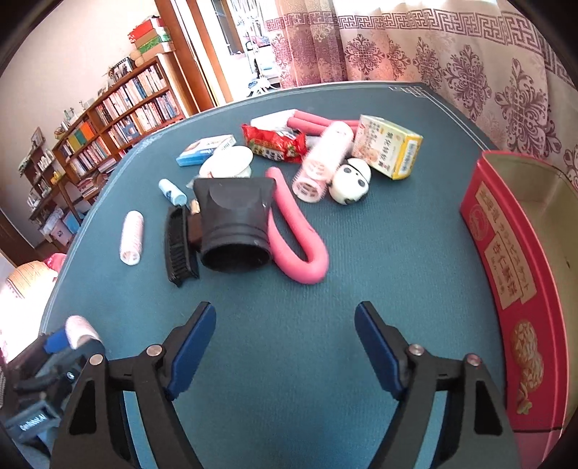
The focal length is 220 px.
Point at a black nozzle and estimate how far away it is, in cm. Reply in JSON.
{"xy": [235, 206], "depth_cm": 13.7}
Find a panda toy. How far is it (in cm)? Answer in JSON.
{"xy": [350, 183], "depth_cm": 14.9}
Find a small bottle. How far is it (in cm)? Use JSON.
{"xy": [167, 188], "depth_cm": 23.6}
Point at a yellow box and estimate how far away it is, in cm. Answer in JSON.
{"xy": [388, 147], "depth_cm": 14.8}
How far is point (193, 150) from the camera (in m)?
0.264
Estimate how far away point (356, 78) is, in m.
0.516
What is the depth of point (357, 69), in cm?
48.8
